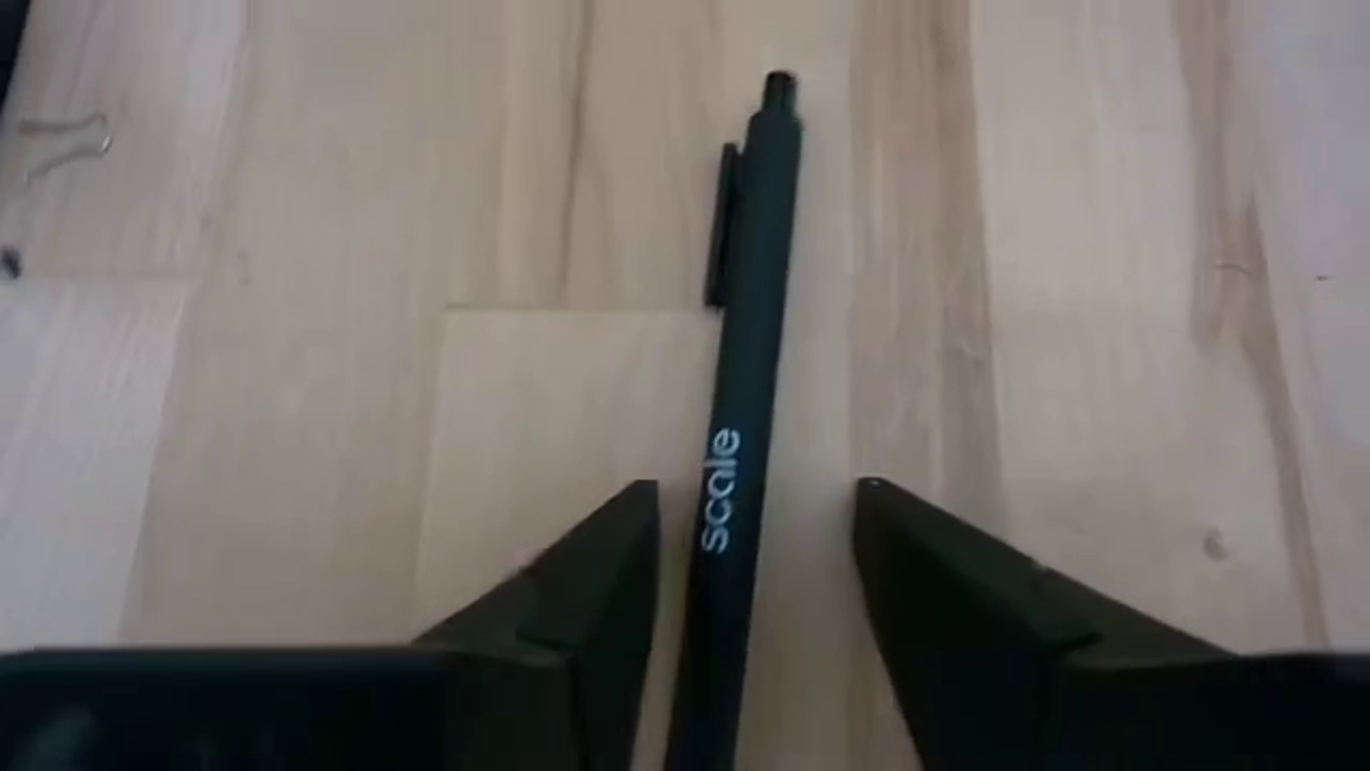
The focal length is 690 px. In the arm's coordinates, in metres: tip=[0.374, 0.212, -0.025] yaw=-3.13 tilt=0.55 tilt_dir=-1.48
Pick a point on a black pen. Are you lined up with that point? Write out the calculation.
Black pen: pixel (739, 407)
Spot straight below the gripper: (754, 505)
Error right in the picture ≈ -0.003 m
Error up in the picture ≈ 0.011 m
Picture right, in the arm's axes = (cos(yaw), sin(yaw)) = (cos(-3.13), sin(-3.13)) = (-1.000, -0.012)
Picture up, in the arm's axes = (-sin(yaw), cos(yaw)) = (0.012, -1.000)
Move = error right × picture right + error up × picture up = -0.003 × (-1.000, -0.012) + 0.011 × (0.012, -1.000) = (0.003, -0.011) m
New position = tip + move = (0.374, 0.212) + (0.003, -0.011) = (0.377, 0.201) m
Length of the move = √(0.003² + (-0.011)²) = 0.011 m
Lined up (within 0.02 m)? 0.011 < 0.02, so yes
